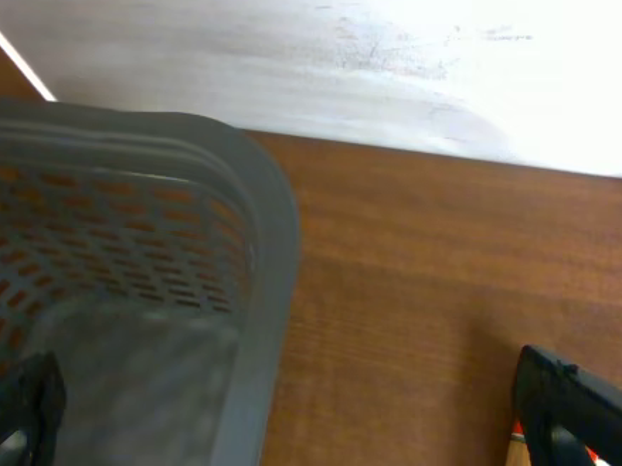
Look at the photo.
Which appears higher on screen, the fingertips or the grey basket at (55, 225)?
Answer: The grey basket at (55, 225).
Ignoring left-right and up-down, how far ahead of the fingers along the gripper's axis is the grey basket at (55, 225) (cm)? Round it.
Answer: 22cm.
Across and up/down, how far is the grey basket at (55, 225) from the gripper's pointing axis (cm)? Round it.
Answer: Left by 17cm / down by 8cm.
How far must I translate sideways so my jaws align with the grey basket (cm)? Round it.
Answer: Left by 17cm.
